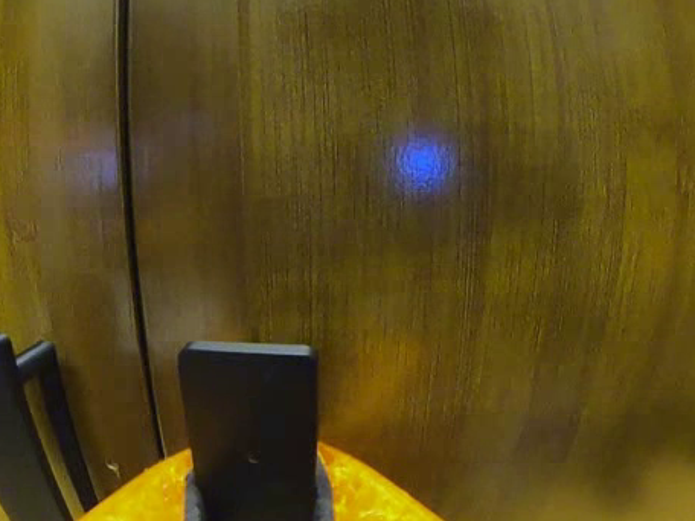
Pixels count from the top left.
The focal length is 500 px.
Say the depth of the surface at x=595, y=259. Approximately 0.126 m.
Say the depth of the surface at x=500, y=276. Approximately 0.129 m.
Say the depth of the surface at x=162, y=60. Approximately 0.115 m.
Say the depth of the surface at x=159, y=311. Approximately 0.135 m.
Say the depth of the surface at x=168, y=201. Approximately 0.126 m.
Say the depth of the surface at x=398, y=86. Approximately 0.117 m.
